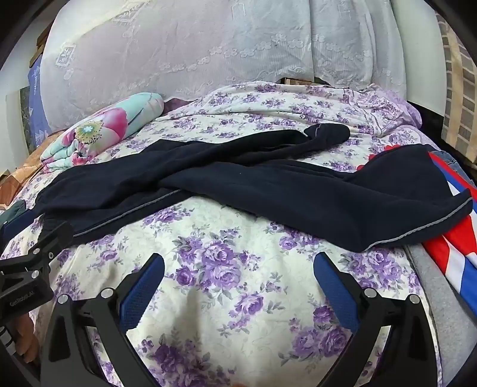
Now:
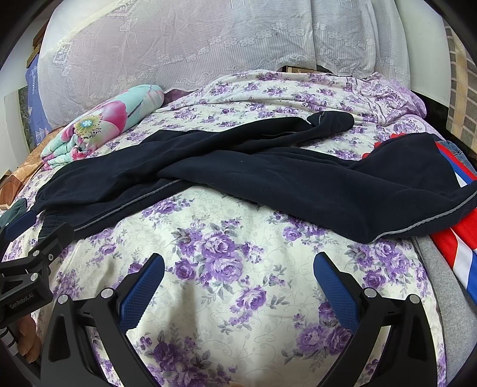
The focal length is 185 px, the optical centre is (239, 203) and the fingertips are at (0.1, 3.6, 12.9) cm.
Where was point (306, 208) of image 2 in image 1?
[302, 218]
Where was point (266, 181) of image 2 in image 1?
[264, 193]
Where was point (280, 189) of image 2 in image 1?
[277, 201]
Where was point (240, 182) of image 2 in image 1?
[238, 193]
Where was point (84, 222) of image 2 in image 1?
[84, 228]
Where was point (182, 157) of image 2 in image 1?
[183, 167]
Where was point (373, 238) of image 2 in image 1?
[366, 247]
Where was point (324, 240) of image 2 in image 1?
[318, 249]
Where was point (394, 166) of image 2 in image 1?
[387, 178]
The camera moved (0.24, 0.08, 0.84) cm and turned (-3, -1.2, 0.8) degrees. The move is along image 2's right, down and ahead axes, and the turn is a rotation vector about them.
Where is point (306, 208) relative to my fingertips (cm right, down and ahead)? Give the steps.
In image 1: (302, 218)
Lens distortion: small
Without the rotation = (302, 218) rotated by (3, 1.2, -0.8) degrees = (306, 207)
Parallax in y = 207 - 208 = -1 px, too small to triangulate
Estimated depth ~ 16.2 cm
Right of the camera ~ 6.2 cm
Down from the camera ~ 0.4 cm
Offset = (right, down, depth) - fingertips = (6.2, 0.4, 16.2) - (0.1, 3.6, 12.9) = (6.1, -3.2, 3.3) cm
If I closed now, would that point be between the fingertips? no
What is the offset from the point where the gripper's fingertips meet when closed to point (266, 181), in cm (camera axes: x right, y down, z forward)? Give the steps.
In image 1: (264, 193)
Lens distortion: small
Without the rotation = (264, 193) rotated by (3, 1.2, -0.8) degrees = (268, 183)
Parallax in x = 268 - 266 = 2 px, too small to triangulate
Estimated depth ~ 18.3 cm
Right of the camera = (x - centre x) * depth / focal length = (266 - 239) * 18.3 / 185 = 2.7 cm
Down from the camera = (y - centre y) * depth / focal length = (181 - 203) * 18.3 / 185 = -2.2 cm
Offset = (right, down, depth) - fingertips = (2.7, -2.2, 18.3) - (0.1, 3.6, 12.9) = (2.6, -5.8, 5.4) cm
If I closed now, would that point be between the fingertips? no
